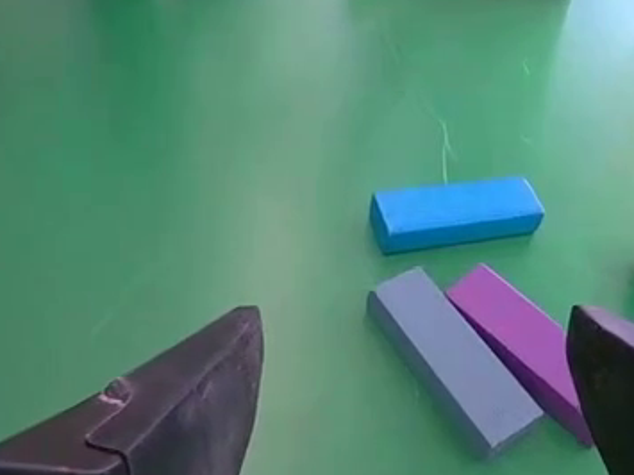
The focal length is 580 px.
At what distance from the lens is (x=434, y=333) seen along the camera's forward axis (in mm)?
209

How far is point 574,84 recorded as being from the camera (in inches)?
13.89

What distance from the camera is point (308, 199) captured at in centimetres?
27.2

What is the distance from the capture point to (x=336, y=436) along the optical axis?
197 mm

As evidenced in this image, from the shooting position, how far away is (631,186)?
29.1cm

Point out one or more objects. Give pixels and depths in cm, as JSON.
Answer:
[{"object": "grey-blue bar", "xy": [452, 361], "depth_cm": 20.2}, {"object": "blue bar", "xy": [458, 211], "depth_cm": 25.1}, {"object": "purple bar", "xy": [520, 349], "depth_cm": 20.5}]

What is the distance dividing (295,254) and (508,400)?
105mm

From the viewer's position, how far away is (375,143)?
302 mm

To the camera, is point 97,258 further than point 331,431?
Yes

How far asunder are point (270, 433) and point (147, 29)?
0.875 ft

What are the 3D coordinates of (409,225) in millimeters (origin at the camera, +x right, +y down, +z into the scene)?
(40, -5, 244)

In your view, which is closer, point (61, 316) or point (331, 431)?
point (331, 431)

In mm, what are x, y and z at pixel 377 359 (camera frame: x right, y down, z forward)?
(23, 46, 217)

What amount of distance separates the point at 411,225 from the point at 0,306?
16.0cm

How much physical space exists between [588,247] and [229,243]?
0.538 feet

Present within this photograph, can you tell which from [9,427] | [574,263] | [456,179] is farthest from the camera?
[456,179]

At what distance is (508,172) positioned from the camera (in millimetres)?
293

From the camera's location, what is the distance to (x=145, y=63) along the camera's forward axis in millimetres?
337
